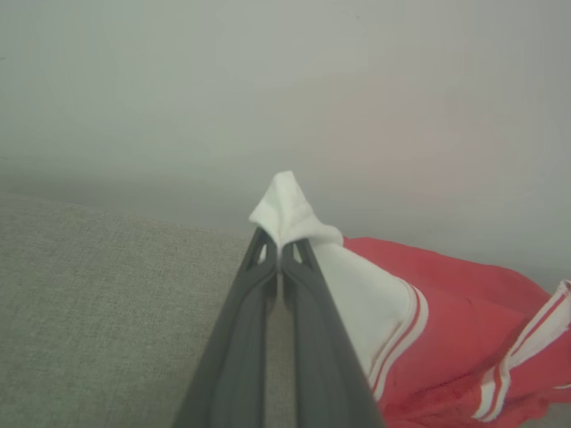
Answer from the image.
<question>If you measured straight from the point at (177,175) to the point at (490,73) with a ruler, what would you get (cm)? A rough figure will do. Format: JSON</question>
<answer>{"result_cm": 38}</answer>
<question>Please tell me the depth of the point at (129,285) as seen from the camera. Give it in cm. A rough figure will do. Format: JSON</question>
<answer>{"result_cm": 20}</answer>
<question>How much distance lies between the point at (457,174) and the point at (314,97), point to point (cm)? A rough figure will do. Format: JSON</question>
<answer>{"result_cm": 21}</answer>
